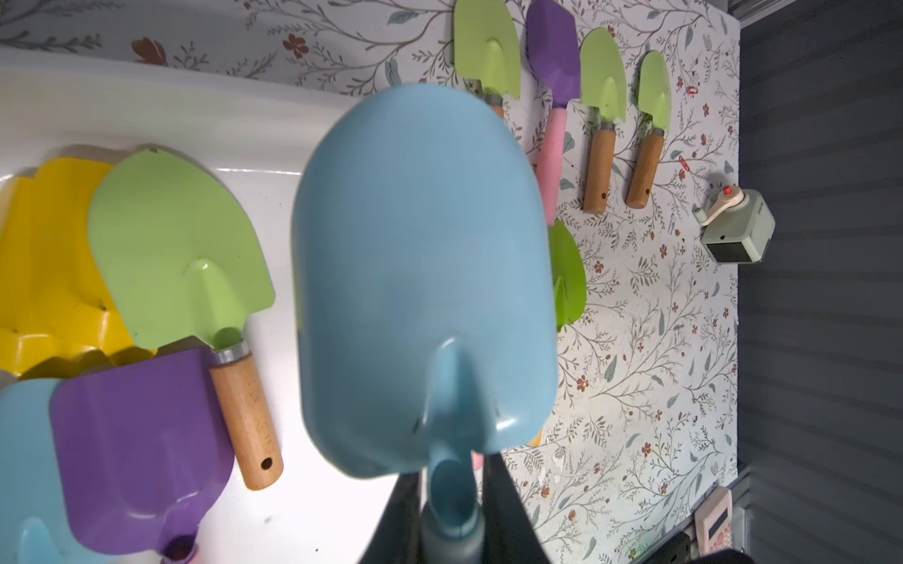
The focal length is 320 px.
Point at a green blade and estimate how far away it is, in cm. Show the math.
Pixel: (603, 79)
Opposite edges: (602, 28), (604, 121)
Size in pixels = sqrt((604 - 602)**2 + (121 - 28)**2) = 93 px
Physical size ~ 10.0 cm
Depth = focal length * physical size / size in pixels = 320 * 10.0 / 93 = 34.4 cm
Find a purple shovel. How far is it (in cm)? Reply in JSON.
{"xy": [553, 48], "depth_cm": 29.2}
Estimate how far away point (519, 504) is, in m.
0.066
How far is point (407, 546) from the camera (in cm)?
5.8
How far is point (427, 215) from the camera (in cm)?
8.0
